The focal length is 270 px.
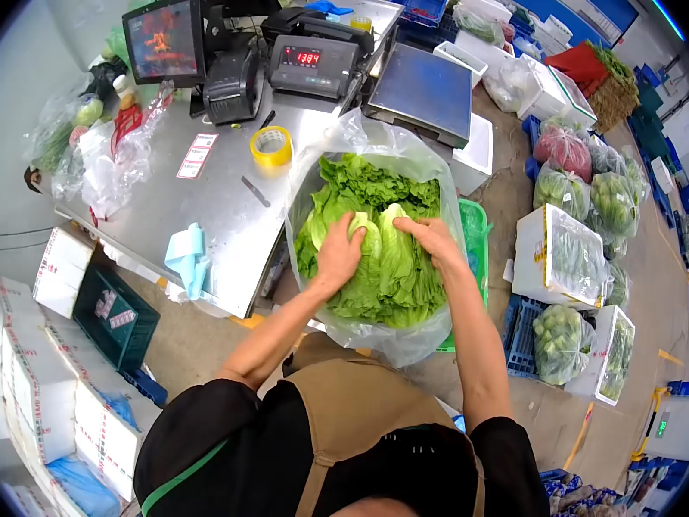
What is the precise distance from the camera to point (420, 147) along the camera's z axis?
0.489 metres

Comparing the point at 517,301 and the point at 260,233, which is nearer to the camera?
the point at 260,233

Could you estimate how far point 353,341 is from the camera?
45.7 centimetres

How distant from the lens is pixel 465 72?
1.063 m

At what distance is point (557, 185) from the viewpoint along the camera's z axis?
118.8 cm

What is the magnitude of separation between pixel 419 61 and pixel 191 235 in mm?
1294

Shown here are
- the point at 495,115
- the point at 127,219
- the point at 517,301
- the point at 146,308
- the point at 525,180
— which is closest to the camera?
the point at 127,219

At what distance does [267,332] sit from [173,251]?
361 mm

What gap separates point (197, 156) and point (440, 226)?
0.646m

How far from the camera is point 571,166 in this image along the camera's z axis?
121.9 cm

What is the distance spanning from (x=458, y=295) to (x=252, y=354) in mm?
321

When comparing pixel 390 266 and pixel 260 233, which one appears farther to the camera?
pixel 260 233

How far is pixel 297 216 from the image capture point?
24.34 inches

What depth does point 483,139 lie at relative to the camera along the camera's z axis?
1.325 m

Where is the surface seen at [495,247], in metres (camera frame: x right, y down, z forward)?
(0.972, -0.075, 1.510)

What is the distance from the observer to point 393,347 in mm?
493

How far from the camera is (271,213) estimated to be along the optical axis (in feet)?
1.970

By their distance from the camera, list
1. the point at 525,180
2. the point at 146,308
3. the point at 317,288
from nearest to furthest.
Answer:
the point at 317,288
the point at 146,308
the point at 525,180

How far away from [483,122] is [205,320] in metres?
2.069

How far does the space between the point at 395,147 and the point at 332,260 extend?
0.234m

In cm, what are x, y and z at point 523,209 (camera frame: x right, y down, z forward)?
(128.4, -35.3, 155.9)

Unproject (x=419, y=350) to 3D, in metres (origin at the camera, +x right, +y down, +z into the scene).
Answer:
(0.141, 0.172, 0.464)

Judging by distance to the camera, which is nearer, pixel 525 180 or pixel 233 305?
pixel 233 305
